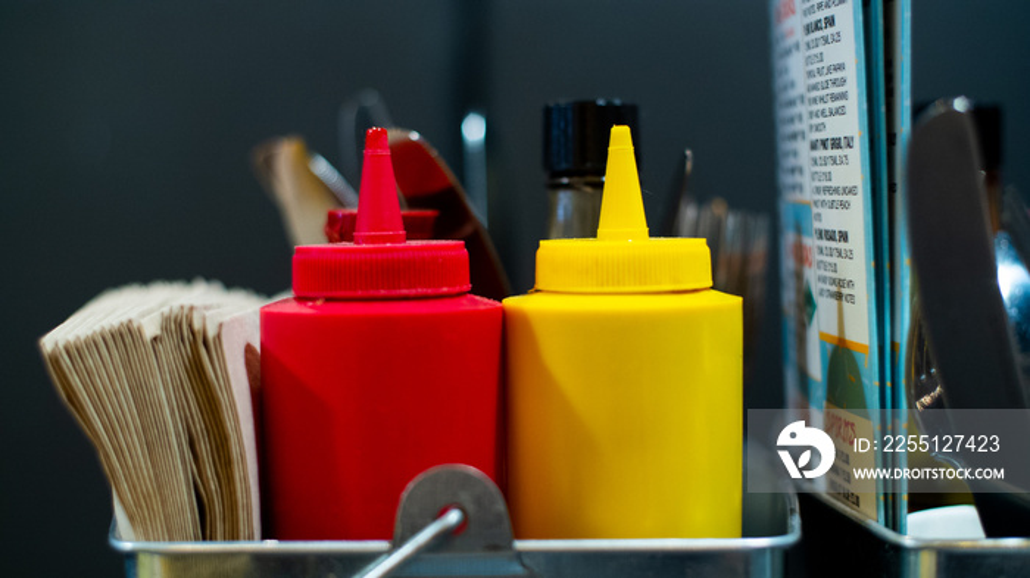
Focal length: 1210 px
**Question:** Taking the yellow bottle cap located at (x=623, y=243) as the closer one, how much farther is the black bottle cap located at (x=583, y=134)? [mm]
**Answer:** ~61 millimetres.

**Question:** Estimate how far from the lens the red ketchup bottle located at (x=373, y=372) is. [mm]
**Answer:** ~356 millimetres.

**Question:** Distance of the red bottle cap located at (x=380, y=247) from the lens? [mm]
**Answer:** ~364 millimetres.

